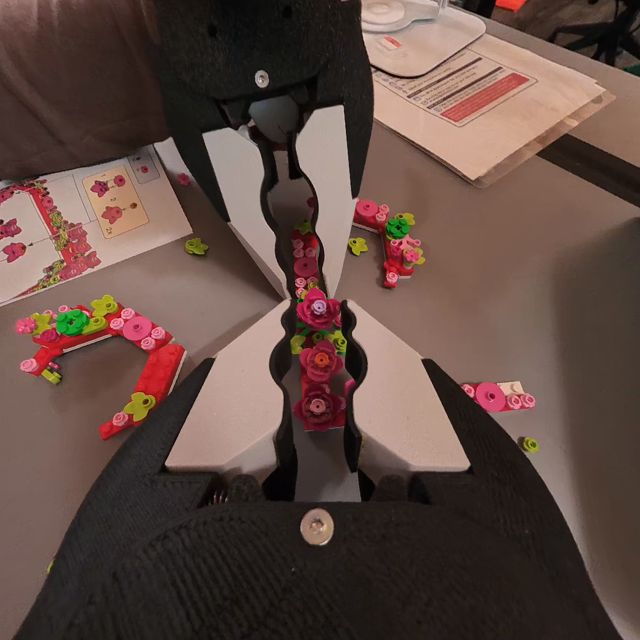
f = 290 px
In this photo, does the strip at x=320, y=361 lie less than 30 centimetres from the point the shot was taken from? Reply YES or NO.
YES

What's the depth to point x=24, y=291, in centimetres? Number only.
20.0

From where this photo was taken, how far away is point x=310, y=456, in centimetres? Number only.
15.5

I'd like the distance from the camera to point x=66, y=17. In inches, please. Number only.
6.6

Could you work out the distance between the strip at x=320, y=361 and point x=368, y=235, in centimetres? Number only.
11.7

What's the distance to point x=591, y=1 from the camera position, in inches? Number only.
60.5

